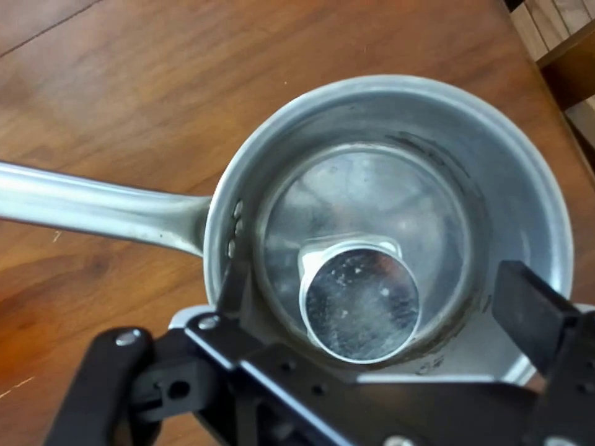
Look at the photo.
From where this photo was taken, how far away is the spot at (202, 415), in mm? About 114 millimetres
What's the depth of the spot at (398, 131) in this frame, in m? About 0.244 metres
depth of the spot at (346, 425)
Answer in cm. About 7.3 centimetres
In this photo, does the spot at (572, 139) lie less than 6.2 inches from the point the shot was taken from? No
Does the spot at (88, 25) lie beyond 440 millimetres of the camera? No
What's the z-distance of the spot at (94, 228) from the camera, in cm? About 19.2 centimetres
